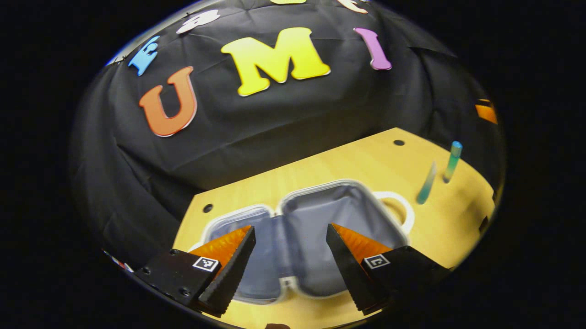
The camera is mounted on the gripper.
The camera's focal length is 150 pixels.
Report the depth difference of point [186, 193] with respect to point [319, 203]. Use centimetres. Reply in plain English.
Point [186, 193] sits deeper in the scene than point [319, 203], by 23.3 cm.

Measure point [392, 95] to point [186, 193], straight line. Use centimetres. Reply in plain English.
The 3D distance between point [392, 95] and point [186, 193] comes to 113.9 cm.

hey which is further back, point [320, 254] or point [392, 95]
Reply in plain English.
Comparing point [320, 254] with point [392, 95], the object at greater depth is point [392, 95].

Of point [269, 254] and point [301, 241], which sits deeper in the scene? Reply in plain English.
Seen from the camera, of point [269, 254] and point [301, 241] the further one is point [301, 241].

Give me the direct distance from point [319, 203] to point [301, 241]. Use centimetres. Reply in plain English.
Measured point to point, point [319, 203] and point [301, 241] are 11.9 cm apart.

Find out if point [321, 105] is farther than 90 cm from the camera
no

